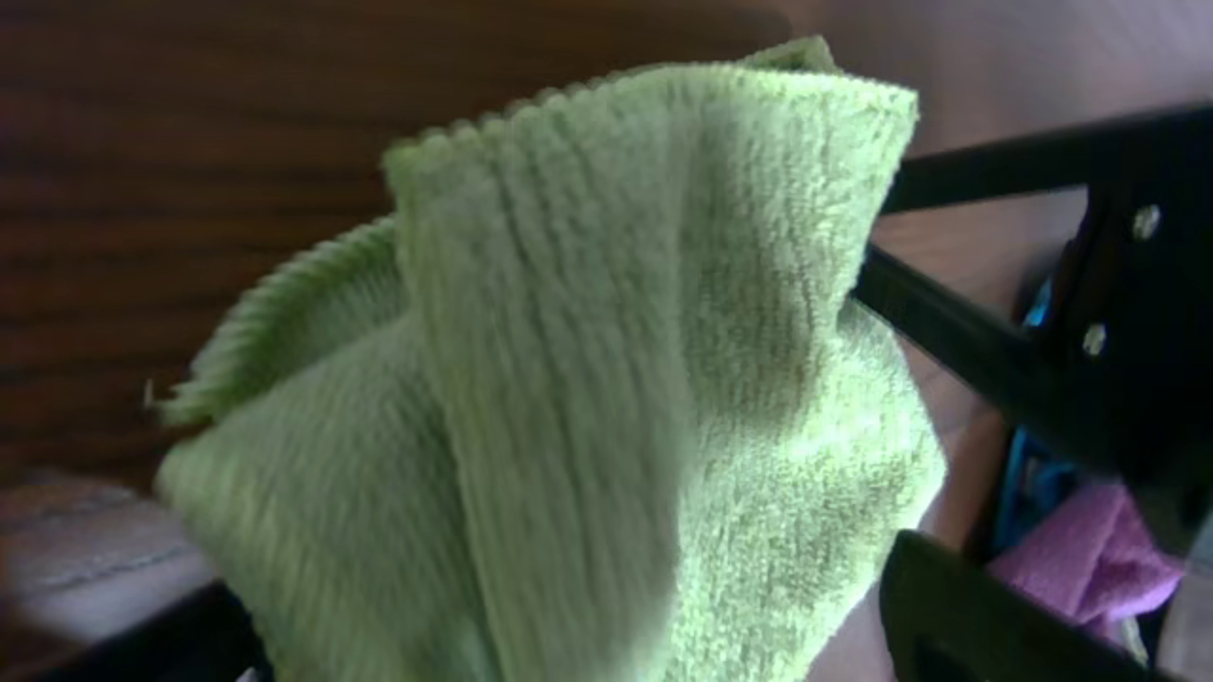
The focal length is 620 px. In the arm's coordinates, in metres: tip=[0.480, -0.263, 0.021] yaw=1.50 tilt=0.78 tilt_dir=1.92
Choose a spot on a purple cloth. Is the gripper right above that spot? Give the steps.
Purple cloth: pixel (1088, 567)
Where the gripper would land: (498, 498)
Error right in the image ≈ 0.277 m
Error up in the image ≈ -0.096 m
Image right, in the arm's axes = (cos(yaw), sin(yaw)) = (cos(1.50), sin(1.50)) = (0.071, 0.997)
Image up, in the arm's axes = (-sin(yaw), cos(yaw)) = (-0.997, 0.071)
Move = error right × image right + error up × image up = 0.277 × (0.071, 0.997) + (-0.096) × (-0.997, 0.071) = (0.115, 0.269) m
Goal = tip + move = (0.480, -0.263) + (0.115, 0.269) = (0.595, 0.006) m
Distance to move = √(0.115² + 0.269²) = 0.293 m
Lined up (within 0.02 m)? 0.293 ≥ 0.02, so no
